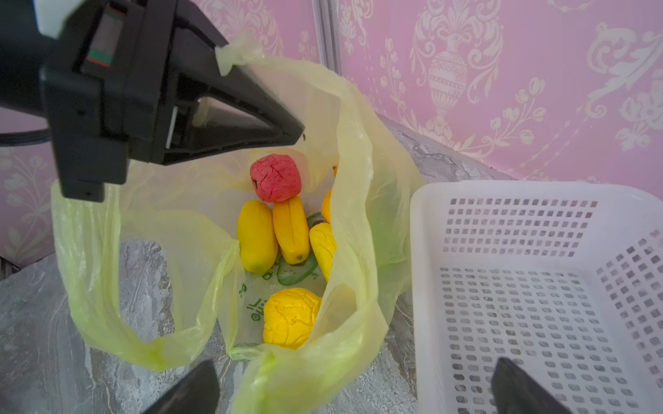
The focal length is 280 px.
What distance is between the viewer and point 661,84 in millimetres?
291

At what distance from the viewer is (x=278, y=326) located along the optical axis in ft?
0.957

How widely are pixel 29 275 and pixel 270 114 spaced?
54.2 cm

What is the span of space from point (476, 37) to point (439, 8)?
0.081 metres

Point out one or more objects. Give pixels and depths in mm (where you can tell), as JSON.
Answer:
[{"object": "plastic bag", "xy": [357, 231]}, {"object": "white basket", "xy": [512, 190], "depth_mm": 310}]

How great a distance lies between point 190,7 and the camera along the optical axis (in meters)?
0.142

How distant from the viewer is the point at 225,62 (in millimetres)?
137

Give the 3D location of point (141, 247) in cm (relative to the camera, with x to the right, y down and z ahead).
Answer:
(-30.2, 6.2, 47.1)

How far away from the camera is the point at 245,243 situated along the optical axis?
381mm

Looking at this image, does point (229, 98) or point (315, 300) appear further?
point (315, 300)

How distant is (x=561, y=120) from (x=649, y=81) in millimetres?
95

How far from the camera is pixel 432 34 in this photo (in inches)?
19.18

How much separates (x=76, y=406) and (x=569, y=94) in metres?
0.705

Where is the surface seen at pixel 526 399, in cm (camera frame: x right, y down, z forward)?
(5.3, 4.9, 7.0)

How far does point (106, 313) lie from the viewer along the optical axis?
0.163 metres

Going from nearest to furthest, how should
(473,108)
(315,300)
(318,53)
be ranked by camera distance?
(315,300) < (473,108) < (318,53)

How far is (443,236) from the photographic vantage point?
35.2cm

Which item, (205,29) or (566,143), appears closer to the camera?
(205,29)
